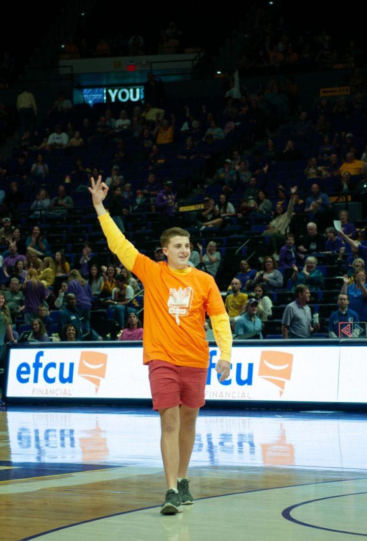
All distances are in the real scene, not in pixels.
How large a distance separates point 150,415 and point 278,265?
242 inches

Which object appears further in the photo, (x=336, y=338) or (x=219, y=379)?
(x=336, y=338)

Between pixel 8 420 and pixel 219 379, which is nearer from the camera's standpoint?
pixel 219 379

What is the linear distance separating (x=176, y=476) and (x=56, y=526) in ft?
3.19

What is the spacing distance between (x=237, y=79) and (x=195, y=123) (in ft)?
6.11

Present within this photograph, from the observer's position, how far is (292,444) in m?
10.2

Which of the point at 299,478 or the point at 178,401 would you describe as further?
the point at 299,478

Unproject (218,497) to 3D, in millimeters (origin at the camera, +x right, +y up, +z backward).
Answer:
(256, -1644, -6834)

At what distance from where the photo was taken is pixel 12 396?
17.3 metres

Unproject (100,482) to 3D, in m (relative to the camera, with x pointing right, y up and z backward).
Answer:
(-0.68, -1.72, -7.71)

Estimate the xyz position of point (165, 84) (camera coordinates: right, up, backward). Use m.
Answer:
(-0.58, 6.09, -30.89)

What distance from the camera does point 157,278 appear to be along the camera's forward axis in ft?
22.6

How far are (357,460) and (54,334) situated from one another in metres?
10.7

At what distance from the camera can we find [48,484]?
7.64m

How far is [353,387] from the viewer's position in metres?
14.1

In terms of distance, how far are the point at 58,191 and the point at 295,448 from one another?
17760 mm

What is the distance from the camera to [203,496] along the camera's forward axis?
22.7 feet

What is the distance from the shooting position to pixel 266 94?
26.7 metres

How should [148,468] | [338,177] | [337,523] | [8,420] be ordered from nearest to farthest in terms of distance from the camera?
[337,523]
[148,468]
[8,420]
[338,177]

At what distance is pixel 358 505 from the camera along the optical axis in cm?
638

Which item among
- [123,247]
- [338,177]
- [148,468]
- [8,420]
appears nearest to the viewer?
[123,247]

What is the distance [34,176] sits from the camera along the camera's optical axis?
27.6 metres

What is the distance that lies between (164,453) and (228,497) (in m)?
0.69
